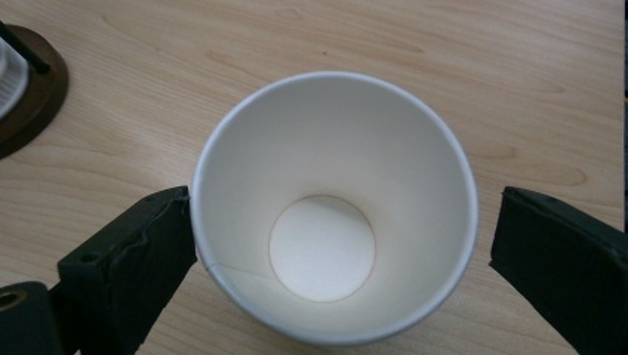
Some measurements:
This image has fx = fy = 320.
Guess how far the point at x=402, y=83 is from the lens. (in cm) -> Somewhere near 21.6 cm.
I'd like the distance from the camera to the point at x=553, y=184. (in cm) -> Estimated at 18.7 cm.
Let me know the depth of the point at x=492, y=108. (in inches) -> 8.2 in.
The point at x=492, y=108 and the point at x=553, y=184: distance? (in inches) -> It's about 2.3 in.
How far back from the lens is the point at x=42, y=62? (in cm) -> It's 20.0 cm away.
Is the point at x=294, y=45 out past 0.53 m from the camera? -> No
